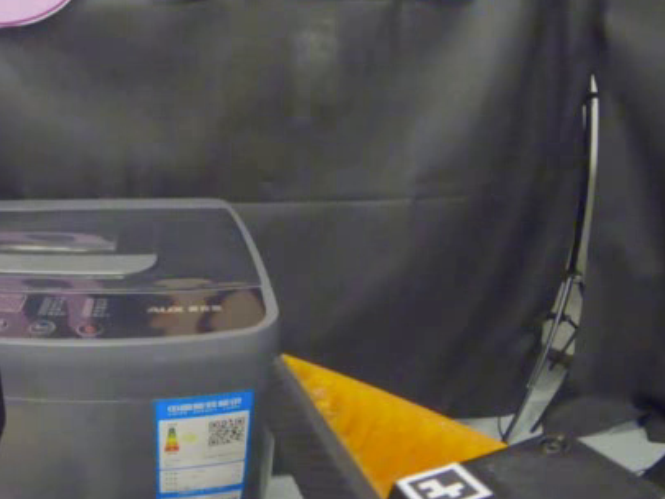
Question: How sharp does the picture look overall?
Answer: Rather soft and slightly blurry

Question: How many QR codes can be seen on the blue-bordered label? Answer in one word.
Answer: One

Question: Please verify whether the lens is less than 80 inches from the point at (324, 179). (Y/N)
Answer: Y

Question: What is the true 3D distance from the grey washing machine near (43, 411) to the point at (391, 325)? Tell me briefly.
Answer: approx 29.2 inches

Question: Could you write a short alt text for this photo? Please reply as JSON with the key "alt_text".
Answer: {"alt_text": "A grey top-loading washing machine in front of a dark cloth backdrop, with an orange triangular shape in the foreground."}

